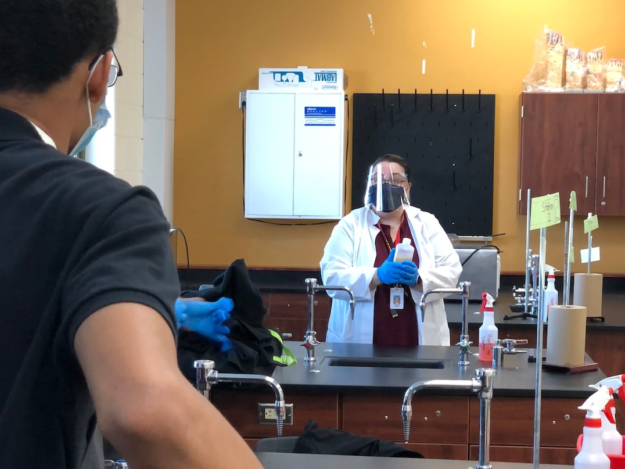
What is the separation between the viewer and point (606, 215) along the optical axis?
5.91 meters

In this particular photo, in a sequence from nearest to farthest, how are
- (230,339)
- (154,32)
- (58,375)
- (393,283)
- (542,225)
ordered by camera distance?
(58,375) < (542,225) < (230,339) < (393,283) < (154,32)

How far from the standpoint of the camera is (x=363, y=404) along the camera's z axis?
296 centimetres

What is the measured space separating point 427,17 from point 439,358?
11.1ft

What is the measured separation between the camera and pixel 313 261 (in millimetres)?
6209

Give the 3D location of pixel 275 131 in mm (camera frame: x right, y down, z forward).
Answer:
(-233, -649, 5864)

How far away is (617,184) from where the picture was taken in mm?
5716

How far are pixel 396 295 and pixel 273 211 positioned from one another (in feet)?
7.10

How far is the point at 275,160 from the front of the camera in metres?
5.89

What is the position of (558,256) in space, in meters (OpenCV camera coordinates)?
(1.61, 0.14, 6.04)

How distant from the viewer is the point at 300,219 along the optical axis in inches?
245

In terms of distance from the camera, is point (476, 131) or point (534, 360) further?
point (476, 131)

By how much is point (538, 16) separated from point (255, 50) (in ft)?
6.14

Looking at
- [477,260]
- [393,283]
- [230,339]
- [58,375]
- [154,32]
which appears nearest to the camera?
[58,375]

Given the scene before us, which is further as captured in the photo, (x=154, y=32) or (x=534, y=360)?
(x=154, y=32)

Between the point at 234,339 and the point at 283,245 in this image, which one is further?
the point at 283,245

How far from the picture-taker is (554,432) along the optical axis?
2.97 metres

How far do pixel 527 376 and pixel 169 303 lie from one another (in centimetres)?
256

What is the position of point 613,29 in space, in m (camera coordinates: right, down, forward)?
(1.95, -1.33, 6.04)

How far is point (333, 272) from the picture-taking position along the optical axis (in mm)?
4001

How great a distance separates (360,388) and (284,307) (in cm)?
271

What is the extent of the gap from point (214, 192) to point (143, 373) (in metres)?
5.71

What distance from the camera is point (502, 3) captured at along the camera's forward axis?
20.0ft
